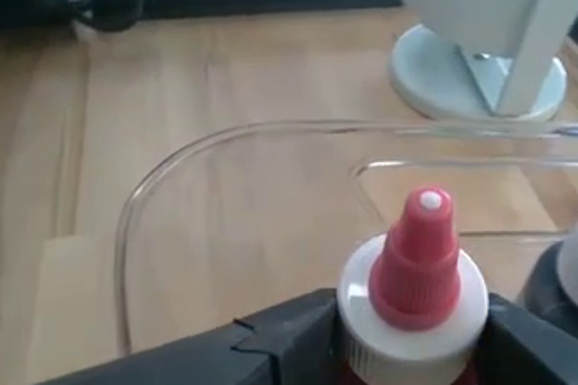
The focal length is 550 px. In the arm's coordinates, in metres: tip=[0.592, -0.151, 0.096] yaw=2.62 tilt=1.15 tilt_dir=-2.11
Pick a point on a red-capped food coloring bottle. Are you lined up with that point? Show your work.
Red-capped food coloring bottle: at (401, 343)
Where the gripper would land if it went straight down: (412, 313)
Offset right in the image ≈ -0.005 m
Offset up in the image ≈ -0.014 m
Image right, in the arm's axes = (cos(yaw), sin(yaw)) = (cos(2.62), sin(2.62)) = (-0.867, 0.498)
Image up, in the arm's axes = (-sin(yaw), cos(yaw)) = (-0.498, -0.867)
Move = offset right × image right + offset up × image up = -0.005 × (-0.867, 0.498) + (-0.014) × (-0.498, -0.867) = (0.011, 0.010) m
New position = tip + move = (0.592, -0.151) + (0.011, 0.010) = (0.603, -0.141) m
Length of the move = √(0.011² + 0.010²) = 0.015 m
Lined up (within 0.02 m)? 0.015 < 0.02, so yes
